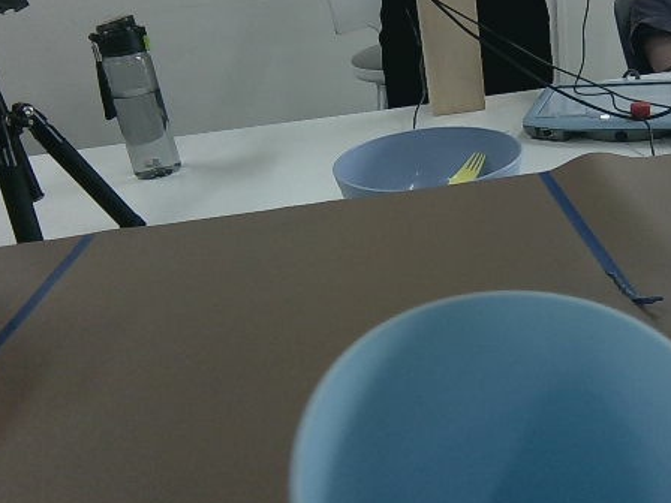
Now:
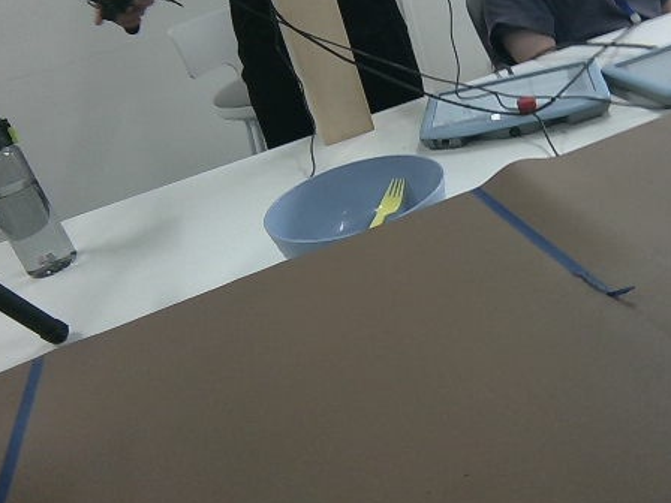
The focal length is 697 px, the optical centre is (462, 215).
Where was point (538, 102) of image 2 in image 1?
[653, 109]
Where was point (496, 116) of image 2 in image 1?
[606, 116]
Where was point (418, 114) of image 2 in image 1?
[530, 101]
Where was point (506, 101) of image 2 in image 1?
[621, 102]
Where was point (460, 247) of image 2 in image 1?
[503, 223]
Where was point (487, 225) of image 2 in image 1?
[539, 208]
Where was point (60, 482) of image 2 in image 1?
[55, 347]
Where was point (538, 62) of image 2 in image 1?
out of view
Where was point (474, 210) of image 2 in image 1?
[533, 191]
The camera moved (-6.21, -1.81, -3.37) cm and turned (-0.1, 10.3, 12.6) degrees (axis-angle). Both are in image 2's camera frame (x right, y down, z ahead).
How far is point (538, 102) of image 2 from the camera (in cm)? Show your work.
In image 1: (653, 109)
Lens distortion: small
Without the rotation = (653, 109) rotated by (0.1, -10.3, -12.6) degrees = (498, 86)
Disparity in x = 498 - 538 = -40 px
Pixels from centre = 498 - 462 = 36 px
Depth = (focal length * move right - pixels from centre * move ahead) / disparity = (697 * (-6.21) - 36 * (-3.37)) / (-40) = (-4328.37 - (-121.32)) / (-40) = -4207.05 / (-40) = 105.2 cm
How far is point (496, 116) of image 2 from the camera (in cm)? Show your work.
In image 1: (606, 116)
Lens distortion: small
Without the rotation = (606, 116) rotated by (0.1, -10.3, -12.6) degrees = (455, 102)
Disparity in x = 455 - 496 = -41 px
Pixels from centre = 455 - 462 = -7 px
Depth = (focal length * move right - pixels from centre * move ahead) / disparity = (697 * (-6.21) - (-7) * (-3.37)) / (-41) = (-4328.37 - 23.59) / (-41) = -4351.96 / (-41) = 106.1 cm
